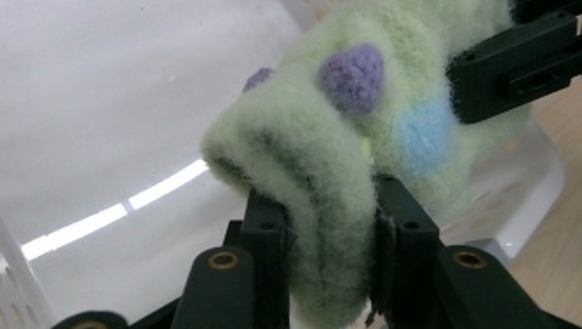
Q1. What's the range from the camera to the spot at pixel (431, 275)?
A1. About 72 millimetres

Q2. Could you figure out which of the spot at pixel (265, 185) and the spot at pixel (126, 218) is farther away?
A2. The spot at pixel (126, 218)

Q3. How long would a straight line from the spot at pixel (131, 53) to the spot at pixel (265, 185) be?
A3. About 154 millimetres

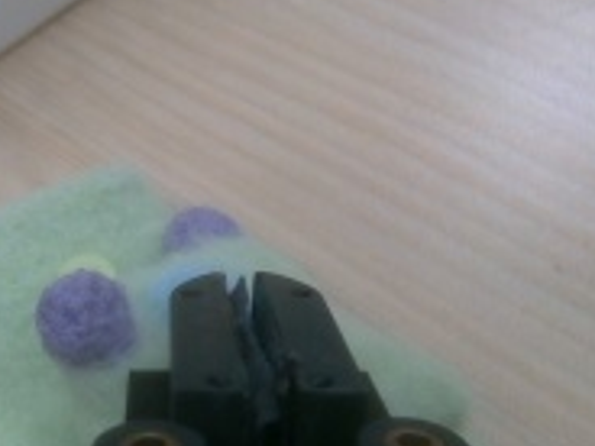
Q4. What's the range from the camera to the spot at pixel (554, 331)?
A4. About 168 millimetres

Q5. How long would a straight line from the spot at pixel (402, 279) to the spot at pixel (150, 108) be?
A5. About 84 millimetres

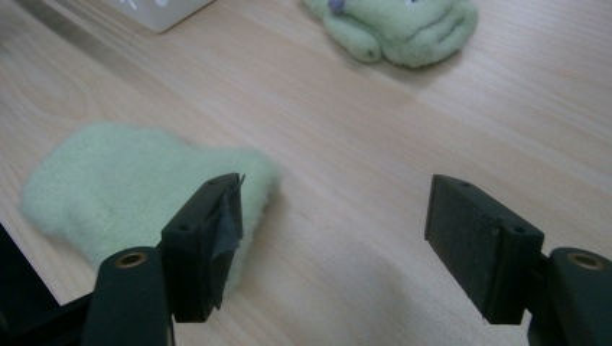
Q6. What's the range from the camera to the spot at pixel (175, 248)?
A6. About 67 millimetres

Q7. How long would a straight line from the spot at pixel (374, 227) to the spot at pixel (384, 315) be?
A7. About 37 millimetres

